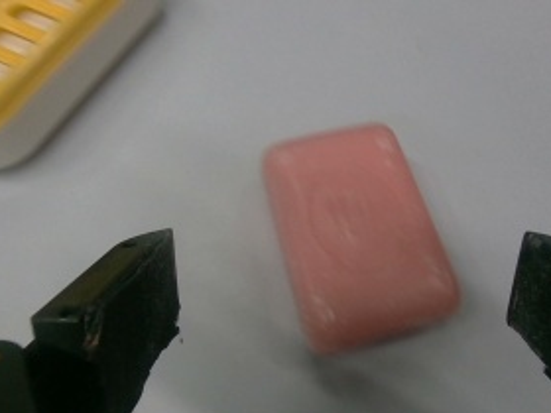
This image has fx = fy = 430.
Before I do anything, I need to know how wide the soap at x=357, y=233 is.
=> 52 millimeters
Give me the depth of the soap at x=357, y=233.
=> 143 millimeters
